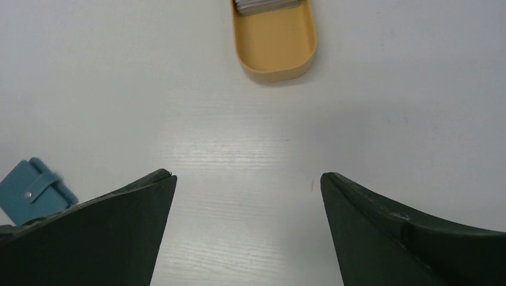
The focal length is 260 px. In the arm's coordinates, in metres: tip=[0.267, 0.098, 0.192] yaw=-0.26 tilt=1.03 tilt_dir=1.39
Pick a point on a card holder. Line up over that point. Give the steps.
Card holder: at (36, 196)
Going straight down, the gripper lands at: (269, 178)
Error right in the image ≈ -0.322 m
Error up in the image ≈ -0.028 m
Image right, in the arm's axes = (cos(yaw), sin(yaw)) = (cos(-0.26), sin(-0.26)) = (0.966, -0.257)
Image up, in the arm's axes = (-sin(yaw), cos(yaw)) = (0.257, 0.966)
Move = error right * image right + error up * image up = -0.322 * (0.966, -0.257) + (-0.028) * (0.257, 0.966) = (-0.318, 0.056) m
New position = tip + move = (0.267, 0.098) + (-0.318, 0.056) = (-0.051, 0.154) m
Distance to move = sqrt((-0.318)^2 + 0.056^2) = 0.323 m
Lined up already (within 0.02 m)? 0.323 >= 0.02, so no
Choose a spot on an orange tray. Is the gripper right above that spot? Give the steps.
Orange tray: at (274, 35)
Going straight down, the gripper lands at: (269, 178)
Error right in the image ≈ 0.009 m
Error up in the image ≈ 0.194 m
Image right, in the arm's axes = (cos(yaw), sin(yaw)) = (cos(-0.26), sin(-0.26)) = (0.966, -0.257)
Image up, in the arm's axes = (-sin(yaw), cos(yaw)) = (0.257, 0.966)
Move = error right * image right + error up * image up = 0.009 * (0.966, -0.257) + 0.194 * (0.257, 0.966) = (0.059, 0.185) m
New position = tip + move = (0.267, 0.098) + (0.059, 0.185) = (0.326, 0.283) m
Distance to move = sqrt(0.059^2 + 0.185^2) = 0.194 m
Lined up (within 0.02 m)? 0.194 >= 0.02, so no
